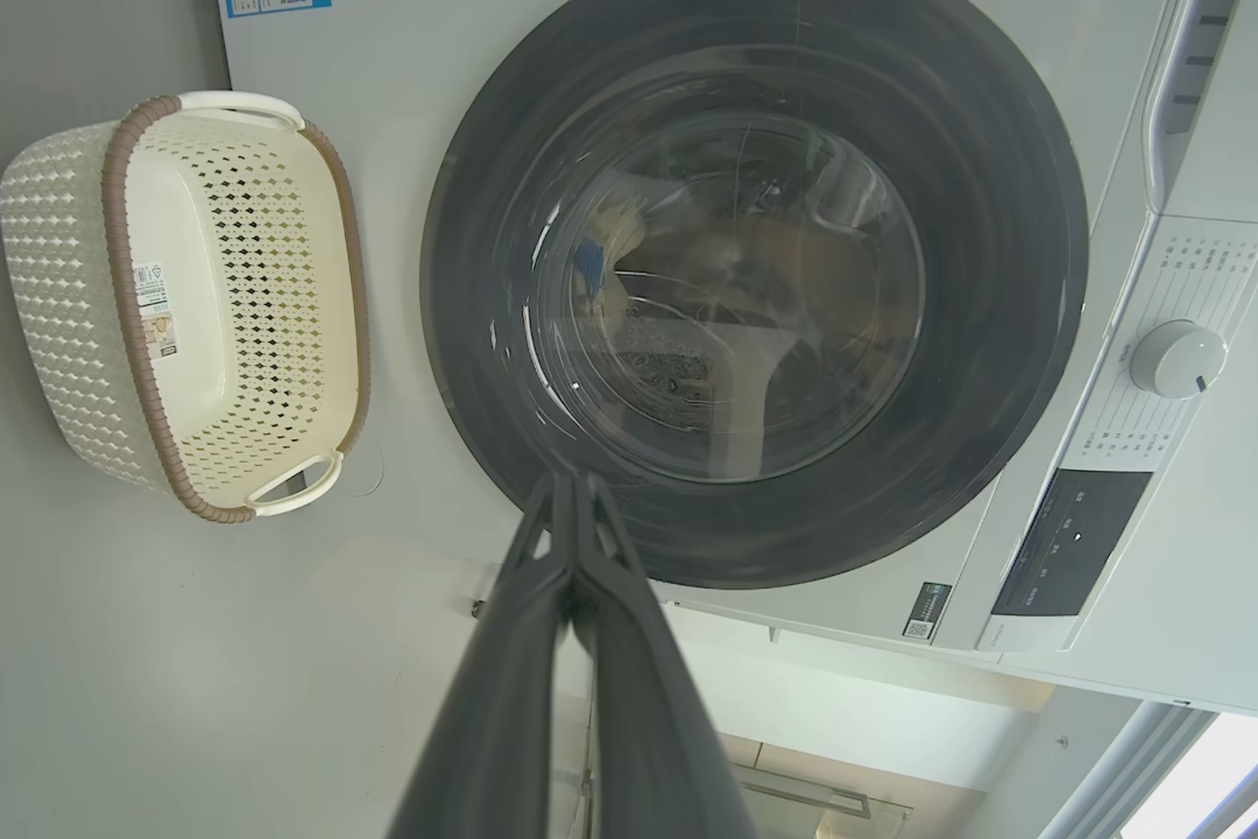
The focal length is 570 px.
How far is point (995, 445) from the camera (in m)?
0.412
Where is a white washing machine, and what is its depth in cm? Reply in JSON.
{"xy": [815, 254], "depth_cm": 44.7}
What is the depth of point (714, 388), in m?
0.506
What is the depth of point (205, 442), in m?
0.530
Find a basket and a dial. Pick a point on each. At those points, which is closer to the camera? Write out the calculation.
Basket: pixel (178, 219), depth ~ 49.1 cm
Dial: pixel (1178, 359), depth ~ 37.9 cm
Depths: 37.9 < 49.1
Answer: dial
